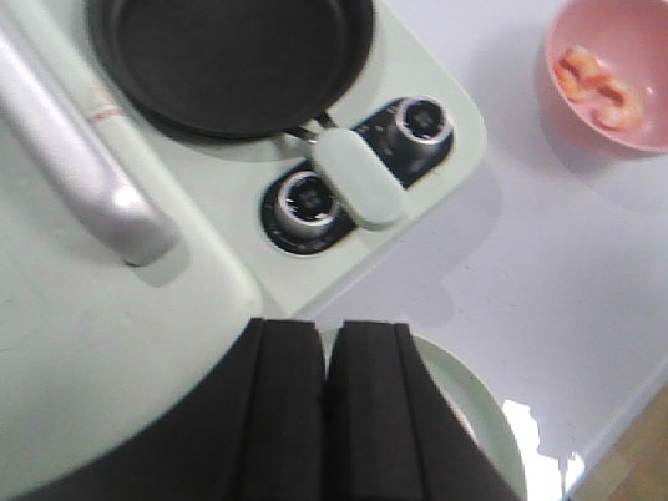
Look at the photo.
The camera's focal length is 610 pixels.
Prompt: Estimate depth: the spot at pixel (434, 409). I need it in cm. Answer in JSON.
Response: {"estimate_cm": 8.9}

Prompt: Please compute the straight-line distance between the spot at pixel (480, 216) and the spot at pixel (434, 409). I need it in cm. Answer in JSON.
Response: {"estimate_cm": 35.6}

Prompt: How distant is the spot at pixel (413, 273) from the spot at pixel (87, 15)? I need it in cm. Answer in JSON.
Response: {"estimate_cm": 24.9}

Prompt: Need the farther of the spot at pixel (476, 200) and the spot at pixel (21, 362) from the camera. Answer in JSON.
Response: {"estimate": "spot at pixel (476, 200)"}

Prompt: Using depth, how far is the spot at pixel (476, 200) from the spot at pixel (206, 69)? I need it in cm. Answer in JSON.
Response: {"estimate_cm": 20.5}

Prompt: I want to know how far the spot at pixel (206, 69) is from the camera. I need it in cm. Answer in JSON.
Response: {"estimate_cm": 36.4}

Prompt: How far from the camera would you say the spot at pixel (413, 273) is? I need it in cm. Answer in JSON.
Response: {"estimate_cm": 40.8}

